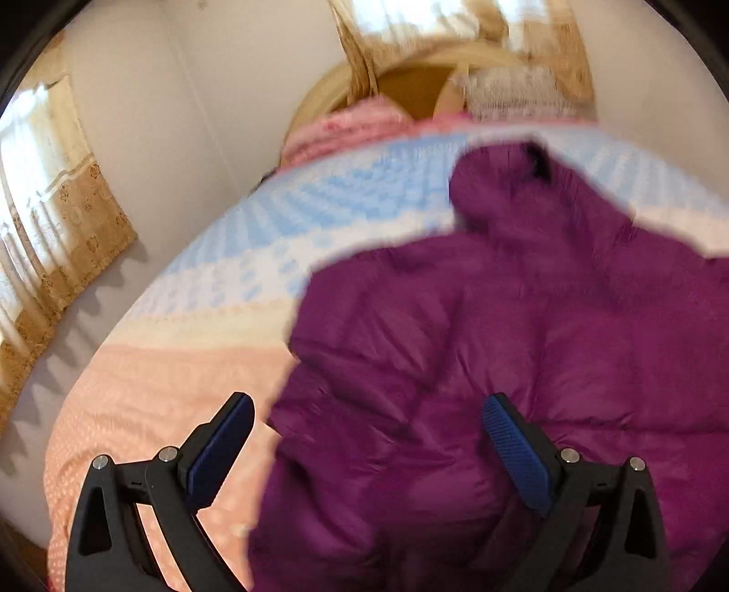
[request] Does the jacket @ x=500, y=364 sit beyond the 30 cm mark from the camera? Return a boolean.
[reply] False
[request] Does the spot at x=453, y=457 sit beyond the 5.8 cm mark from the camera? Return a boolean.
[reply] True
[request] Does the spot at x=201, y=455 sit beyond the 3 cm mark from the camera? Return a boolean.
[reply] True
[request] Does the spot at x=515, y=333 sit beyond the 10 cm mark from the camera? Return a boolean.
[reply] True
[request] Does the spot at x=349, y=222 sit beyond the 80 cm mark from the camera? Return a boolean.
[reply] False
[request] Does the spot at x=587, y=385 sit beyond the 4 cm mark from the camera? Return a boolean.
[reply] True
